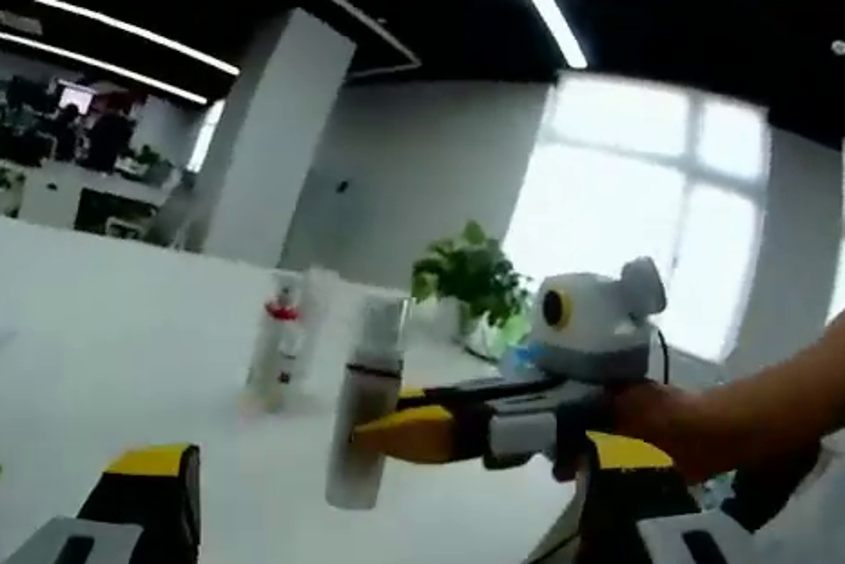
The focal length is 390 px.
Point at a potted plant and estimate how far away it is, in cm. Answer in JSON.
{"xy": [465, 269], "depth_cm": 115.7}
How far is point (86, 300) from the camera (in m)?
0.499
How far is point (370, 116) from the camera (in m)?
3.691
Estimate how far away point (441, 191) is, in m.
3.019
